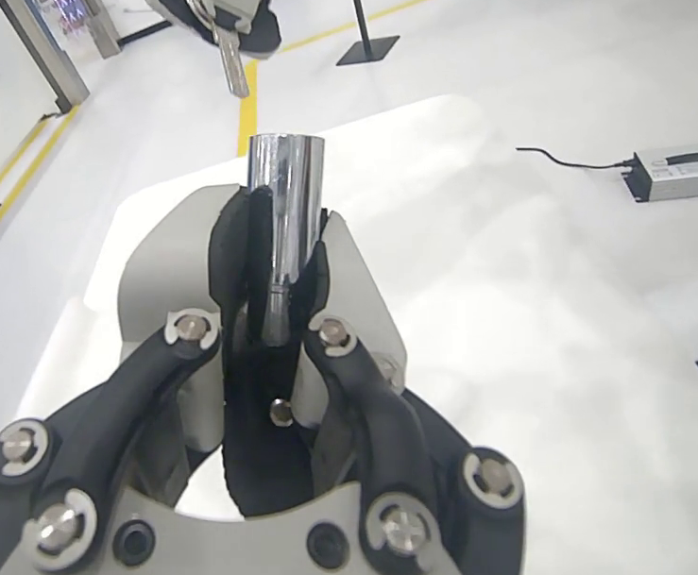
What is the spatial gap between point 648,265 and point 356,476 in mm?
1343

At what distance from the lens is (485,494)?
8.0 cm

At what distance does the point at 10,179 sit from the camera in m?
2.559

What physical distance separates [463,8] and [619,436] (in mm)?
2776

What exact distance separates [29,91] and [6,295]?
2181 millimetres

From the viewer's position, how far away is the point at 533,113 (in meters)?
1.750

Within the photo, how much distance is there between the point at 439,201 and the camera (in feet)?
1.848

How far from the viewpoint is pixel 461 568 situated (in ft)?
0.234

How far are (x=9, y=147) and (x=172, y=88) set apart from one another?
1237mm

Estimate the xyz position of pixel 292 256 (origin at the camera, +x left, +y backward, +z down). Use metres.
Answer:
(0.013, -0.105, -0.007)

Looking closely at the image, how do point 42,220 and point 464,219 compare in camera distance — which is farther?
point 42,220

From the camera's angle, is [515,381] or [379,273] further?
[379,273]

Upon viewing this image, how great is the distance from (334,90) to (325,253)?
92.71 inches

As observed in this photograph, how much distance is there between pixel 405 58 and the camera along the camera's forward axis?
90.78 inches

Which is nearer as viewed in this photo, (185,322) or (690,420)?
(185,322)

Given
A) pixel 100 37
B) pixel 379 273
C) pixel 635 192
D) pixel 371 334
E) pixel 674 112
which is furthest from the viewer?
pixel 100 37

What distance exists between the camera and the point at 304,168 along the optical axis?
0.106 m

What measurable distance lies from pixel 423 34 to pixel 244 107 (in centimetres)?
104.9

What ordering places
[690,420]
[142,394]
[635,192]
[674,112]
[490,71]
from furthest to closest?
1. [490,71]
2. [674,112]
3. [635,192]
4. [690,420]
5. [142,394]

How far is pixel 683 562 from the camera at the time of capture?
31.2 cm

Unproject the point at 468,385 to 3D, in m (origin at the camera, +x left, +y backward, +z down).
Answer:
(-0.095, -0.413, 0.078)

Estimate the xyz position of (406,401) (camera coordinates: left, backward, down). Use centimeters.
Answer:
(-1.0, -8.7, 2.0)

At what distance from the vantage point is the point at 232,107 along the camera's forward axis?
7.916 feet
